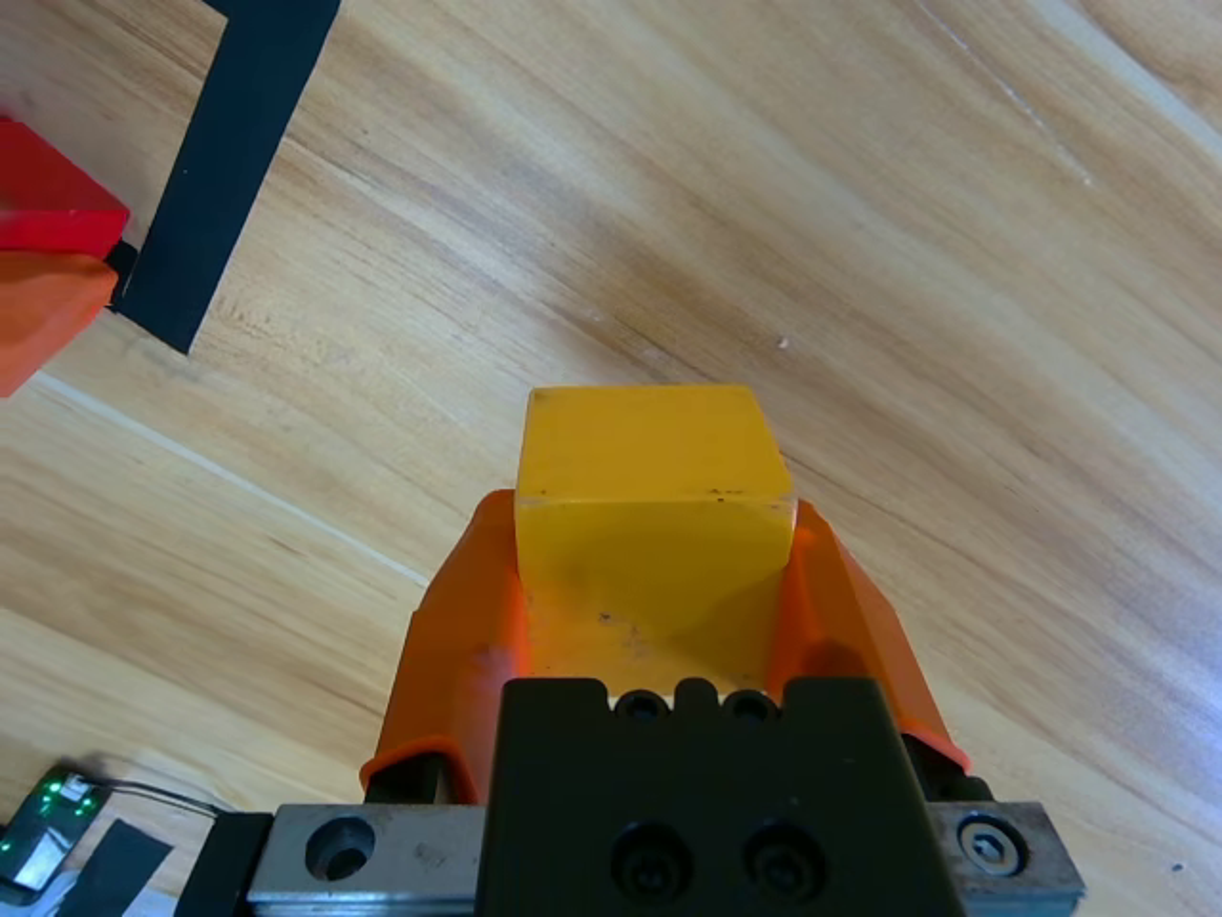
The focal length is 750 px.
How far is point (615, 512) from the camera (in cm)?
11.0
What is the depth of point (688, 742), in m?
0.072
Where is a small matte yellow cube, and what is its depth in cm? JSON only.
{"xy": [655, 511], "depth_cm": 11.0}
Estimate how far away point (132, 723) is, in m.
0.268
